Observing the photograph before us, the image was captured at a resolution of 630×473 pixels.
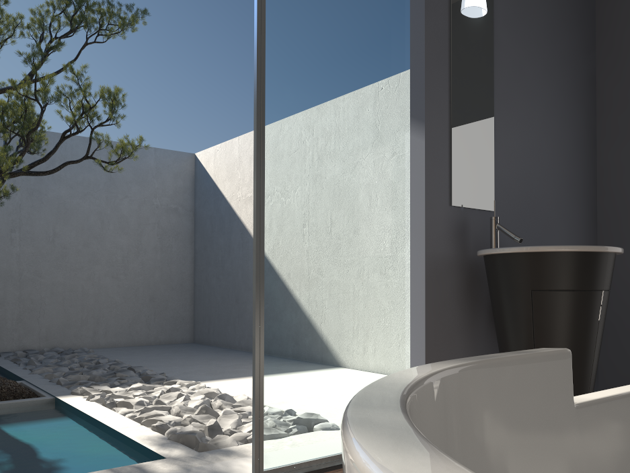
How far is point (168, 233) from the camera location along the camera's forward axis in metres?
8.45

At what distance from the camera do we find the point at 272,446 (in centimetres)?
243

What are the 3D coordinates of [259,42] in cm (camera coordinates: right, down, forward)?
(-23, -80, 251)

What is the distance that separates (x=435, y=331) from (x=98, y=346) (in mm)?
6014

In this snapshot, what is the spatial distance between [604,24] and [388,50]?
1.90 m

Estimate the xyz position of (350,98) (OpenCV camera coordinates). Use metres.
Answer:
(0.17, -0.64, 2.82)

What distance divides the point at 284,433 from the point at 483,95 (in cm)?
204

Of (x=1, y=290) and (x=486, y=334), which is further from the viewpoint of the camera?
(x=1, y=290)

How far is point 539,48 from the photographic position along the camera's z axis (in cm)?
361

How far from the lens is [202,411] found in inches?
141

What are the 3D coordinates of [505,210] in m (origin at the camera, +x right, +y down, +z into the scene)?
(1.06, -0.14, 3.32)

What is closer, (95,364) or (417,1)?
(417,1)

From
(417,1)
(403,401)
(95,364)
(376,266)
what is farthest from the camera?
(95,364)

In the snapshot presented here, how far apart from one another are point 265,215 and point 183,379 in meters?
3.07

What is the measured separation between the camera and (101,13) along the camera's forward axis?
175 inches

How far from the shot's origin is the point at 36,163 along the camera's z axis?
4.11 meters

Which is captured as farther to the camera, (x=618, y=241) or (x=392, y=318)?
(x=618, y=241)

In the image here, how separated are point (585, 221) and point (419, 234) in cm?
154

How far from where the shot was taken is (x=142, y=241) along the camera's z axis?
26.9 feet

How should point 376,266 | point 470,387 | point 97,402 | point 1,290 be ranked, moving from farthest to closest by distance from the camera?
point 1,290 > point 97,402 > point 376,266 > point 470,387

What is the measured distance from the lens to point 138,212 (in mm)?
8214

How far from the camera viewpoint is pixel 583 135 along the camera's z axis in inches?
153

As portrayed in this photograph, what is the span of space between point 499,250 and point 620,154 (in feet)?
5.74
